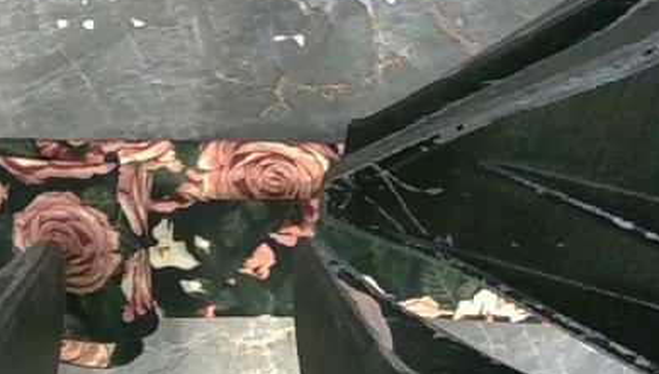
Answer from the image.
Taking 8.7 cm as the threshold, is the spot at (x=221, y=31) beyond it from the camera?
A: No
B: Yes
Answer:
B
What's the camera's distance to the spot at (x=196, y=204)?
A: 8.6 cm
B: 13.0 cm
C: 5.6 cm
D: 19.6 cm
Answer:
D
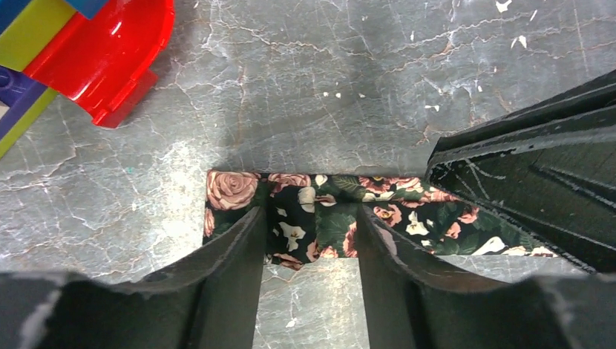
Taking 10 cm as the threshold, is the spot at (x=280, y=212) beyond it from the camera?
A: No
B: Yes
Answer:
B
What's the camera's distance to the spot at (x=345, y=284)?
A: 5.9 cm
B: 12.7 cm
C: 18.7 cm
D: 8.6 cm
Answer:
C
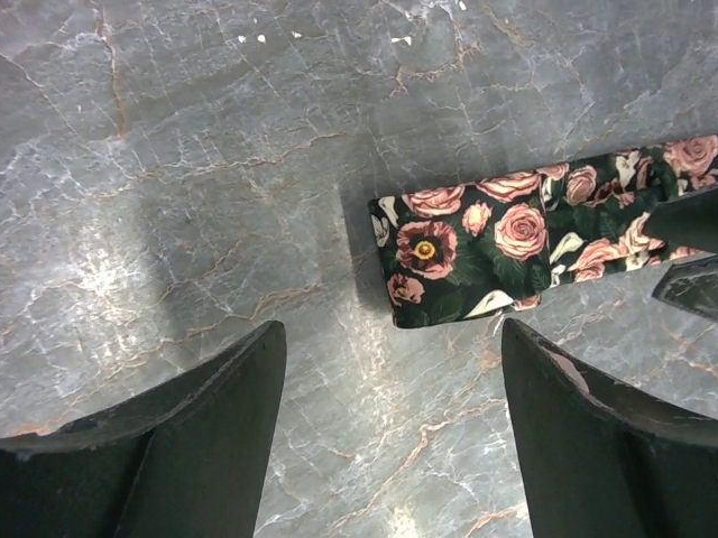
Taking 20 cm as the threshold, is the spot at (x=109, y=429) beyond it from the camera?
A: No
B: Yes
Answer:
A
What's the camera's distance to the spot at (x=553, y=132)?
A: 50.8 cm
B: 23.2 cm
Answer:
B
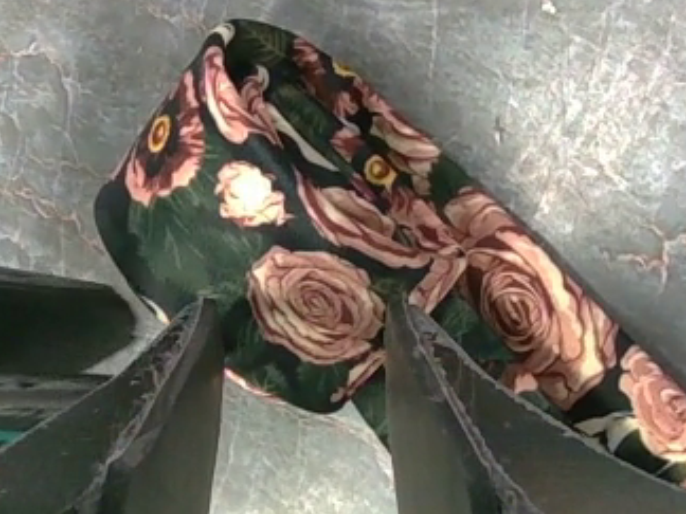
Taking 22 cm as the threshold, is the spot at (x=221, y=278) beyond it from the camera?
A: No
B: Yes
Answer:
A
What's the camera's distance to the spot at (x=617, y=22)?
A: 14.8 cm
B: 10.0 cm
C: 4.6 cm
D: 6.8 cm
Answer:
A
